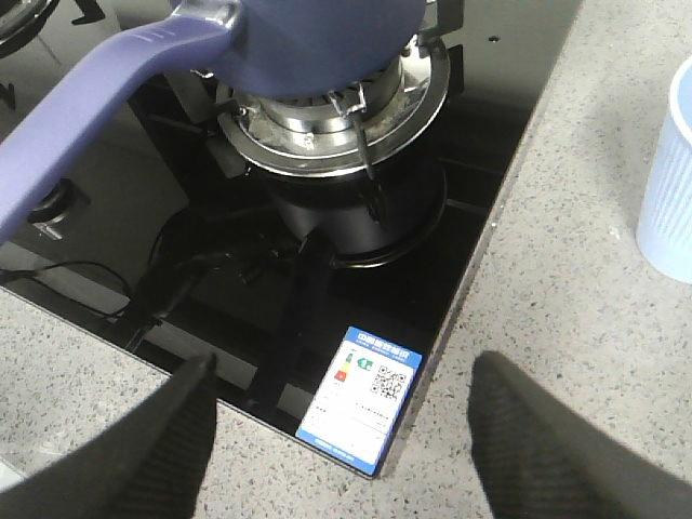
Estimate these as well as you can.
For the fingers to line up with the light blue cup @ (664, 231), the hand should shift 0.16 m right.
